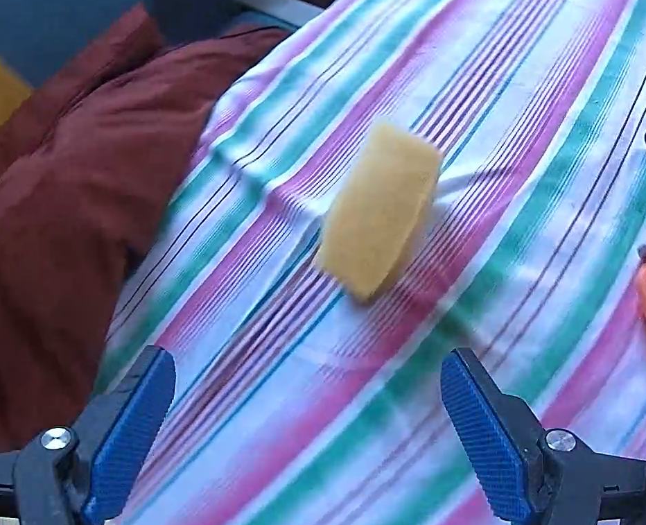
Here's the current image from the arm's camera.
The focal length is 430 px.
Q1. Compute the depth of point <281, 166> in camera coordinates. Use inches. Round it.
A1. about 9 inches

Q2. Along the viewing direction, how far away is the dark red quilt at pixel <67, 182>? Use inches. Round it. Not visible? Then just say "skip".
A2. about 9 inches

